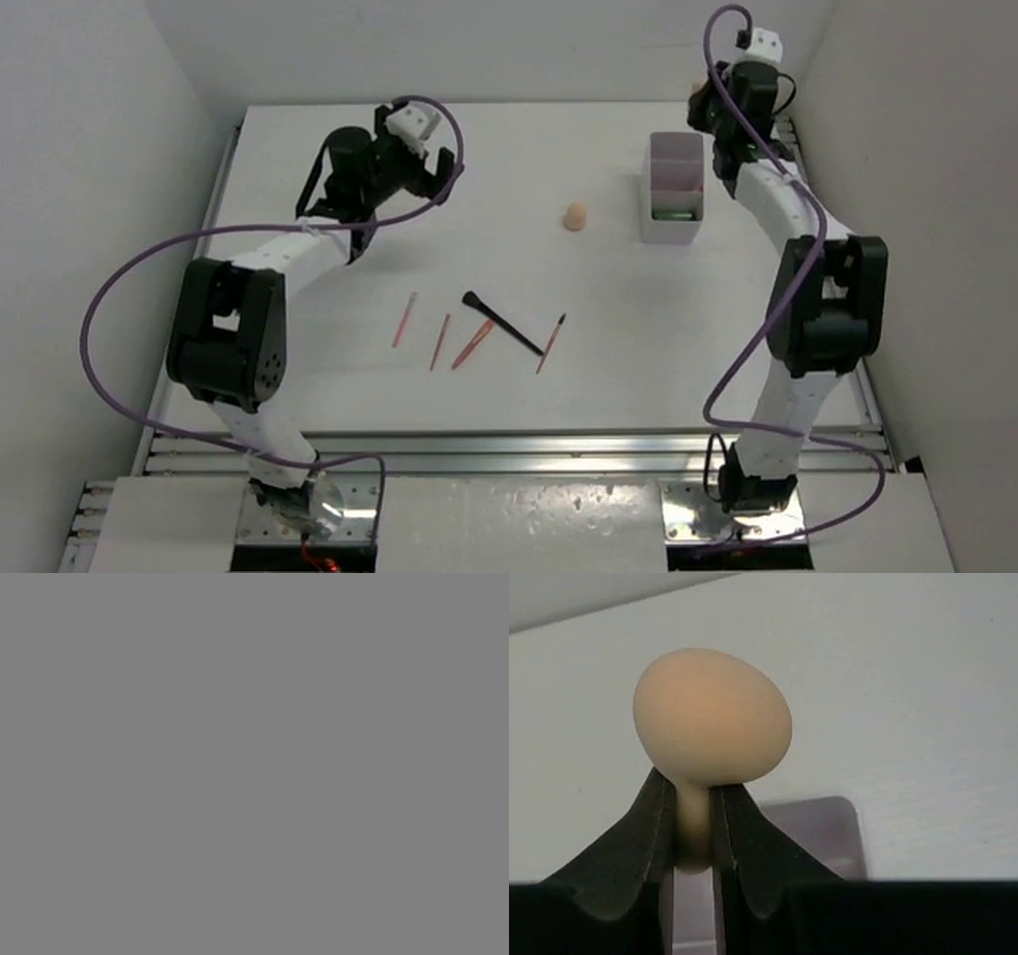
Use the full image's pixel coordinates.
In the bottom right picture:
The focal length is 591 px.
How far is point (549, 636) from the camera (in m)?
0.464
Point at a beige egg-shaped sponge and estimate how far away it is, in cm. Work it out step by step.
Location: (710, 716)
Edges: (658, 770), (792, 727)
Apparent size = sqrt((792 - 658)**2 + (770 - 727)**2) = 141 px
Physical size ~ 3.3 cm
Depth = focal length * physical size / apparent size = 591 * 3.3 / 141 = 13.8 cm
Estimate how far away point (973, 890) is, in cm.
3.4
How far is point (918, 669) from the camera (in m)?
0.378
